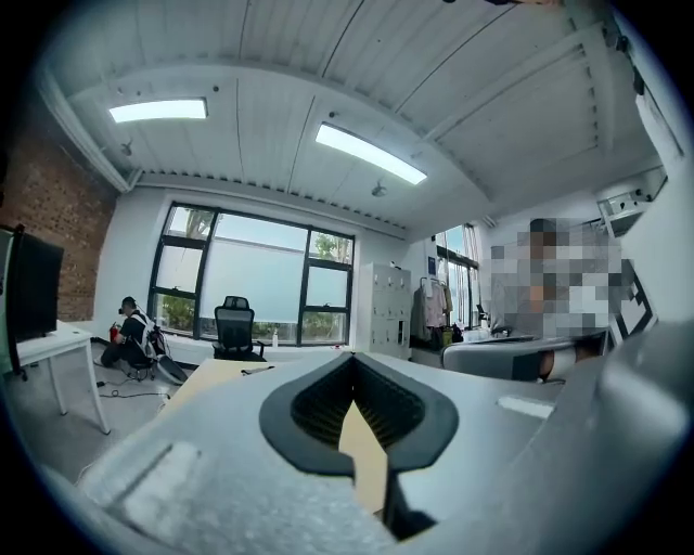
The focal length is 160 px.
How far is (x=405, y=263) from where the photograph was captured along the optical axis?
347.2 cm

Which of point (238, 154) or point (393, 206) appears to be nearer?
point (238, 154)

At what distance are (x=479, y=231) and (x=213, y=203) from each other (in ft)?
30.344

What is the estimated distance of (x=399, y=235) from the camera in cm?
341.7

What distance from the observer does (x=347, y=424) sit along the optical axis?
446 mm

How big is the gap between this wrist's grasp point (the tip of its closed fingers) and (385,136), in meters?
1.975

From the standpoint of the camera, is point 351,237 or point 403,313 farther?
point 351,237

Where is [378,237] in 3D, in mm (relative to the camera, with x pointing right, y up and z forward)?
(614, 720, 3269)

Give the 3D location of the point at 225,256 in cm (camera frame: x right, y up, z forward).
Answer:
(-200.4, 27.0, 227.4)

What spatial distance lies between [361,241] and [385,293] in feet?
3.656

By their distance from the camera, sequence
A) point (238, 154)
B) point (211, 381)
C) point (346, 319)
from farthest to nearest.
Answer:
point (346, 319)
point (238, 154)
point (211, 381)

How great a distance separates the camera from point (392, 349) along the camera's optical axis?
2465mm

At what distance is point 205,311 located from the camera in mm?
2020

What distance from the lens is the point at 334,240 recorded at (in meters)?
3.180

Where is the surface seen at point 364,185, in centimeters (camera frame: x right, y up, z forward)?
(23.4, 128.2, 223.0)

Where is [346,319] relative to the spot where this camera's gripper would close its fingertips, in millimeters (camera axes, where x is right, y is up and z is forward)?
(-55, -818, 2896)

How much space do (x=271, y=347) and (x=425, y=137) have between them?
330.1cm

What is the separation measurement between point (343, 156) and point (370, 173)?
0.447 meters

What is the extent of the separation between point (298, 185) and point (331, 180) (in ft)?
1.720

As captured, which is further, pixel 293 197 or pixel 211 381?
pixel 293 197

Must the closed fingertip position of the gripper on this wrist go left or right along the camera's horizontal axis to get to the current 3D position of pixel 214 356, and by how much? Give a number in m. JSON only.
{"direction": "left", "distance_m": 1.404}

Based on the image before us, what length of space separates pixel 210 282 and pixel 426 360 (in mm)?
3877

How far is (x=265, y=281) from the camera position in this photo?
2.512 meters

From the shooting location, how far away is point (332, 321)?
2.919m

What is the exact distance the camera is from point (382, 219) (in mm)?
3176

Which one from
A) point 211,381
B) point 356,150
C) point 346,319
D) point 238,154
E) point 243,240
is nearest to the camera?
point 211,381

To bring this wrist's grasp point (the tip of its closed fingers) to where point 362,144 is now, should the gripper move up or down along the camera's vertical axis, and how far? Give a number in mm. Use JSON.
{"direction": "up", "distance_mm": 1145}
